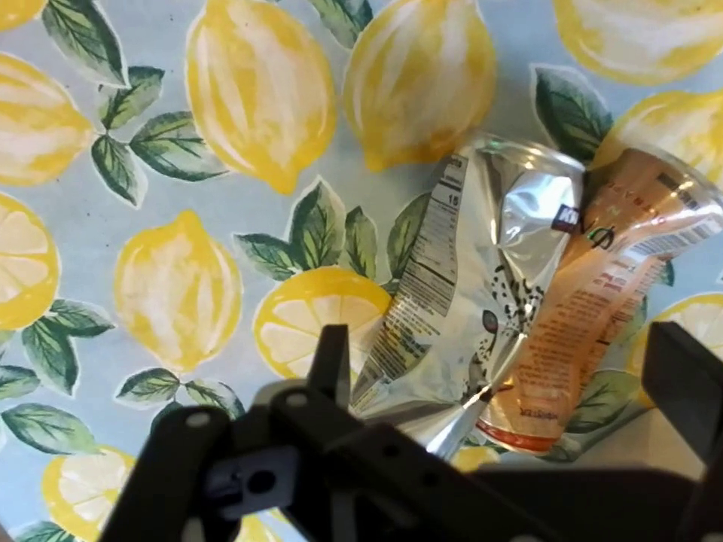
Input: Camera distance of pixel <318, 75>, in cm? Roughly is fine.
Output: About 26 cm.
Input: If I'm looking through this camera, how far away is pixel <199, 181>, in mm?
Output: About 281 mm.
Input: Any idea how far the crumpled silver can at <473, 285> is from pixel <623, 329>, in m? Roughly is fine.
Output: About 0.11 m.
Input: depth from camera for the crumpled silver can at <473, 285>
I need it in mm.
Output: About 230 mm.
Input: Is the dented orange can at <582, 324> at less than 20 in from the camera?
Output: Yes.
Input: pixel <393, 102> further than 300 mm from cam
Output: No.
